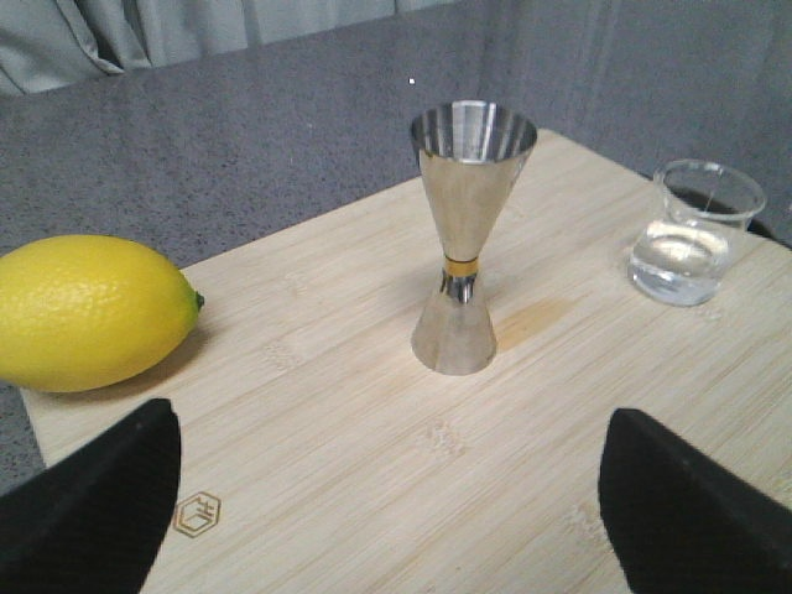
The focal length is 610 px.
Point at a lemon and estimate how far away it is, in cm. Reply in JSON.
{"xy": [97, 306], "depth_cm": 23.7}
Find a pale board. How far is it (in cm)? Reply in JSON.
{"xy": [364, 470], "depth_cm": 24.4}
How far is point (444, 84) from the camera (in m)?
0.572
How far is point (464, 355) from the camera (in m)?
0.281
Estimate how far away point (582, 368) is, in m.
0.288
